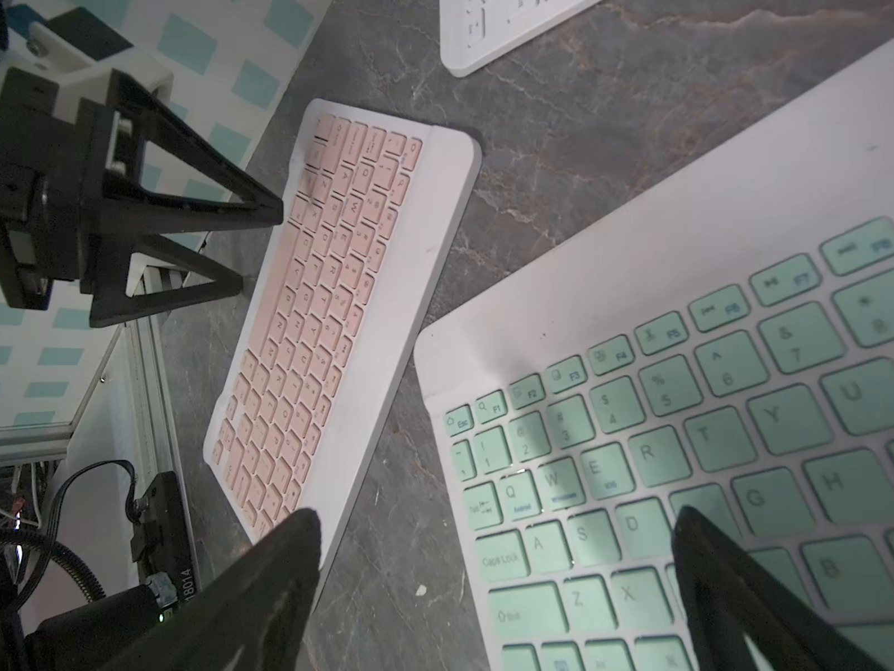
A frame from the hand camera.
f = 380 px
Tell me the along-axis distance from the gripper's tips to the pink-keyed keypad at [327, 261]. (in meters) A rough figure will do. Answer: The pink-keyed keypad at [327, 261] is 0.14 m ahead.
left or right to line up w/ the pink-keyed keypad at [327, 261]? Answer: Left, judging by the image.
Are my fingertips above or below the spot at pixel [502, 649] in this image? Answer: The fingertips appear above the spot at pixel [502, 649] in the image.
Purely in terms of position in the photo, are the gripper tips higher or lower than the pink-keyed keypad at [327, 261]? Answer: In the photo, the gripper tips appear lower than the pink-keyed keypad at [327, 261].
